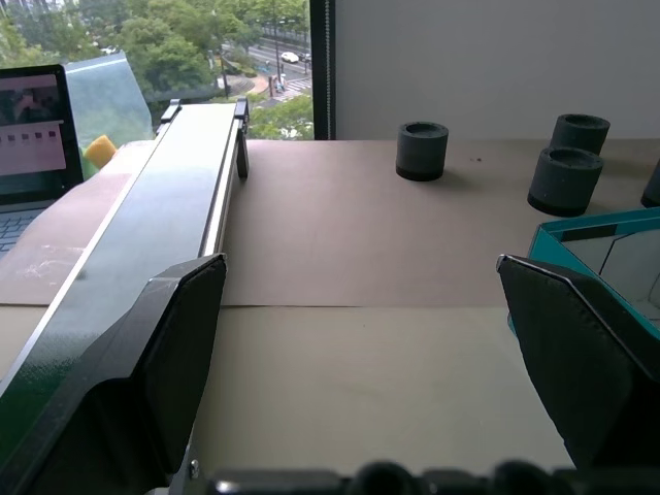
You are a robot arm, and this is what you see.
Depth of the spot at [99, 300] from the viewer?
23.3 cm
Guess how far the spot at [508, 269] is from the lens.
10.1 cm
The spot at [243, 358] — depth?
27.4 cm
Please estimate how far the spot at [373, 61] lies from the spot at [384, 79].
4.0 cm
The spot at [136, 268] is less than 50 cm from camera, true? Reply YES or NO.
YES
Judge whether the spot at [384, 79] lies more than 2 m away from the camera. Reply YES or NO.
NO
